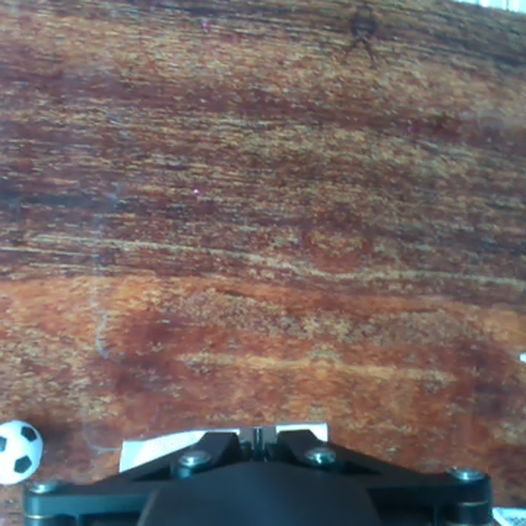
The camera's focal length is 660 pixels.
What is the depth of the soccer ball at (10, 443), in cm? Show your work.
Actual size ≈ 3.5 cm
Edges: (10, 421), (10, 484)
Size in pixels = 484 − 421 = 63 px
Distance from the camera = focal length × actual size ÷ size in pixels = 660 × 3.5 ÷ 63 = 36.7 cm
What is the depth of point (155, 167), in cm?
40.4
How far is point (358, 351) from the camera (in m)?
0.44
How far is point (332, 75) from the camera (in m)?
0.42
